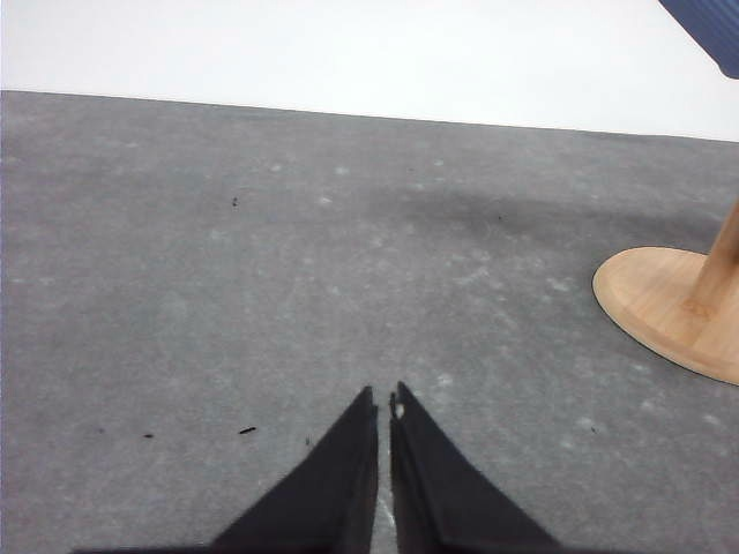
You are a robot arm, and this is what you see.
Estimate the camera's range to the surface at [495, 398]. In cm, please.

About 28.8 centimetres

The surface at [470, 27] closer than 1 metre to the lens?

Yep

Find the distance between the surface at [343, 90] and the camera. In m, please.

About 0.691 metres

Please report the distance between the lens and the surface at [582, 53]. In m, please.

About 0.692 metres

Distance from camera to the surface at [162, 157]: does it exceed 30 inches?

Nope

